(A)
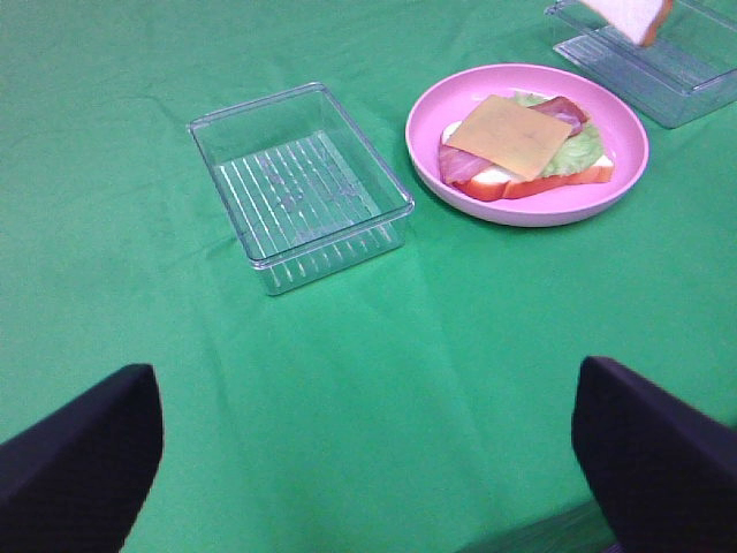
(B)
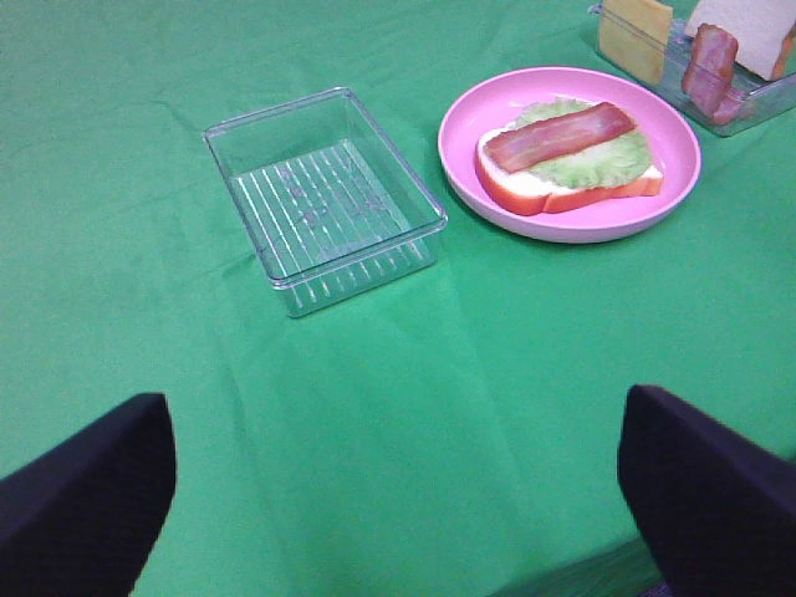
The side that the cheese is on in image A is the right.
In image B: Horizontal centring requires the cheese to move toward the left.
